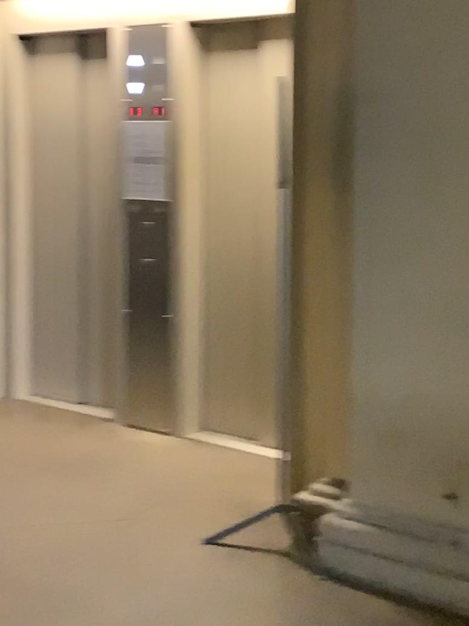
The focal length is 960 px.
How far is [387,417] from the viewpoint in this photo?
3.50 metres

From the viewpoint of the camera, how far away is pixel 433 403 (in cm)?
339

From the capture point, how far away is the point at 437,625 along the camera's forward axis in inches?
127

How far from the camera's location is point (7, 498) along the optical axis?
14.1 ft

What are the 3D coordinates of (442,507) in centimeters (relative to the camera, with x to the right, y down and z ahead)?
(72, 67, 342)

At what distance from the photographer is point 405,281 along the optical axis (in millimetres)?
3378

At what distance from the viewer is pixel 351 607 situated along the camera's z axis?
3359 mm

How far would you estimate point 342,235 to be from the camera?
11.8 ft

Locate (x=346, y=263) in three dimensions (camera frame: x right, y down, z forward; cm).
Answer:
(42, -18, 356)

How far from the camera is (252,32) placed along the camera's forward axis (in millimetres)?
4799

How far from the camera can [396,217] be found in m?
3.36

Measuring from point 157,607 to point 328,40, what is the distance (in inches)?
84.3

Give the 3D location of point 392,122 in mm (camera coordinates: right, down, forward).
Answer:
(554, -664, 3310)
